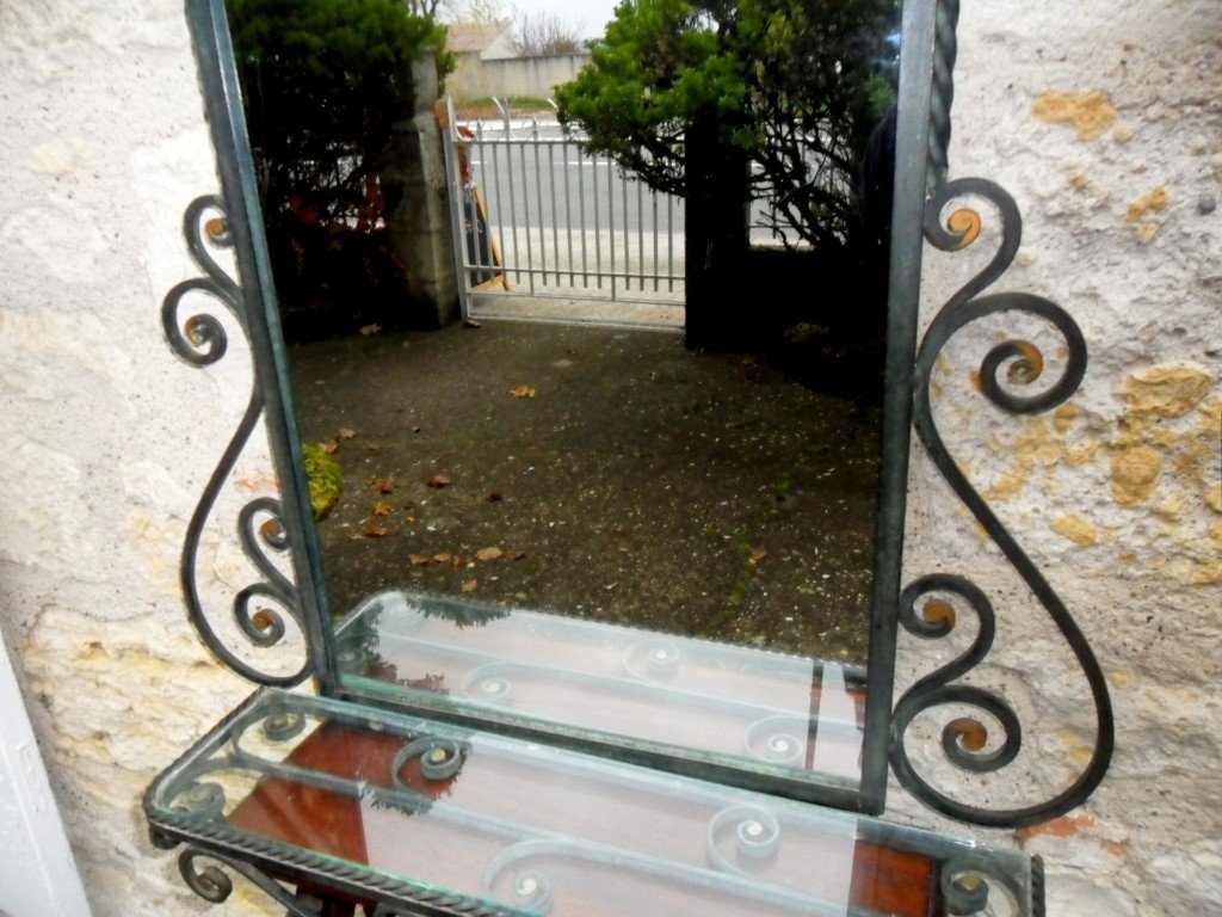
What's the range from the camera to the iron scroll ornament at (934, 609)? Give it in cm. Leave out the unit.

108.3

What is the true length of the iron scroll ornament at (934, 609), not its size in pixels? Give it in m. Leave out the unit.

0.540

